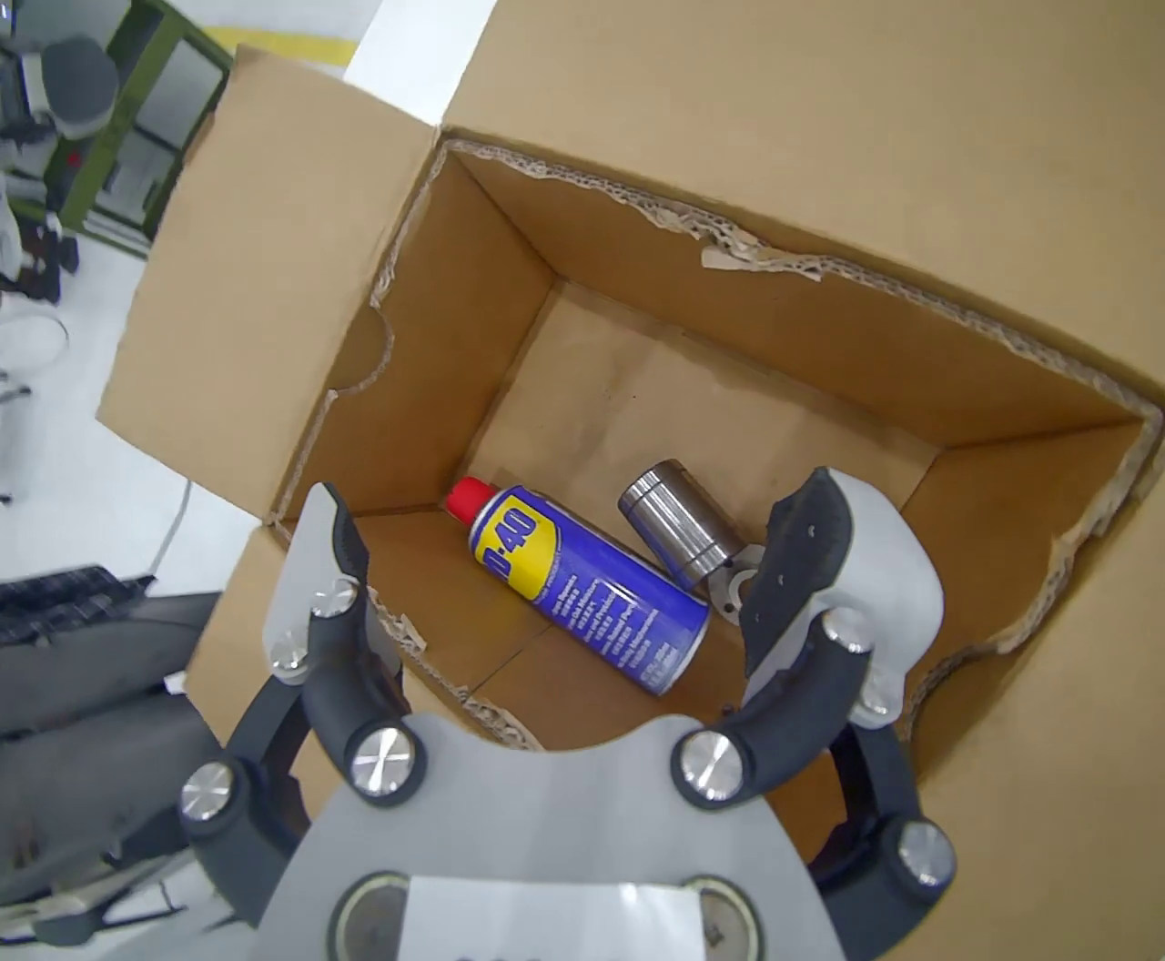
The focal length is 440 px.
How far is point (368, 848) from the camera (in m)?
0.048
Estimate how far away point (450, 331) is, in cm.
27.1
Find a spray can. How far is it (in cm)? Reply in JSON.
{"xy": [644, 625], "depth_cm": 25.0}
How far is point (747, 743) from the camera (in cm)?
5.7
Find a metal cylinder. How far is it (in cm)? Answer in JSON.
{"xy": [685, 529], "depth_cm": 24.8}
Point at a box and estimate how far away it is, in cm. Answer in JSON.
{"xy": [641, 251], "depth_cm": 21.2}
